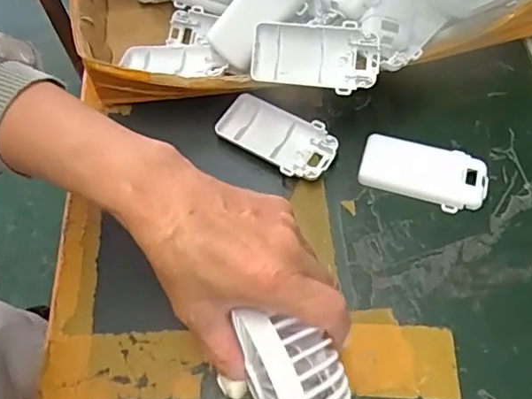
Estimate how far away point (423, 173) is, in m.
0.41
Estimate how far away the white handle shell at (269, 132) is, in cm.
44.1
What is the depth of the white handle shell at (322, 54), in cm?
41.4
